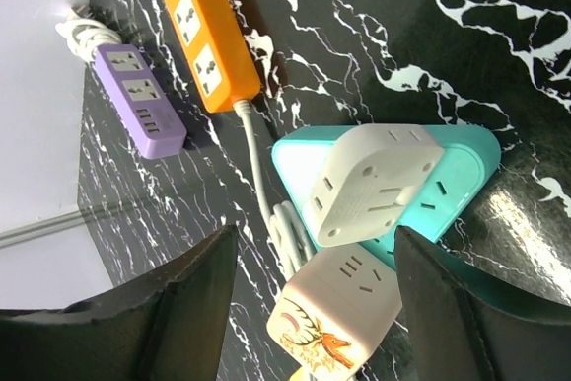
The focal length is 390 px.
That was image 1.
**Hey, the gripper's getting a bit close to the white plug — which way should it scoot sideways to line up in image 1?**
right

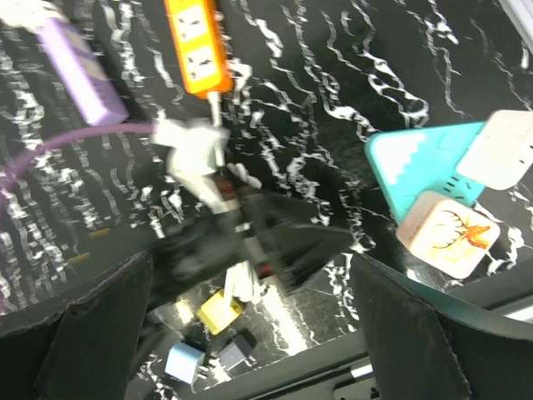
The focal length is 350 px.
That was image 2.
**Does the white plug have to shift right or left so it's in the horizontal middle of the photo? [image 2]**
left

